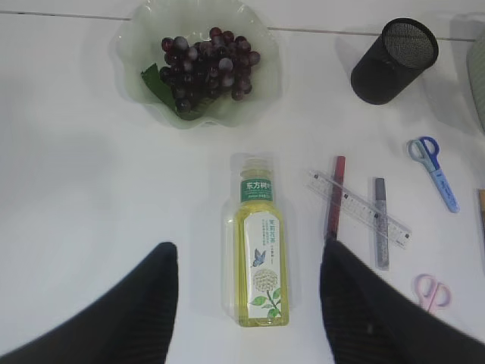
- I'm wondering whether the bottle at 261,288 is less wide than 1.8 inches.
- Nope
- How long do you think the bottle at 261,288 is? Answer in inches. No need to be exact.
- The overall length of the bottle at 261,288 works out to 9 inches.
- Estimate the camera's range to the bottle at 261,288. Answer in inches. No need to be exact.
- From where the picture was taken, the bottle at 261,288 is about 17 inches away.
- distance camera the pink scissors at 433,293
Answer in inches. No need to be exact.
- From the lens, the pink scissors at 433,293 is about 20 inches away.
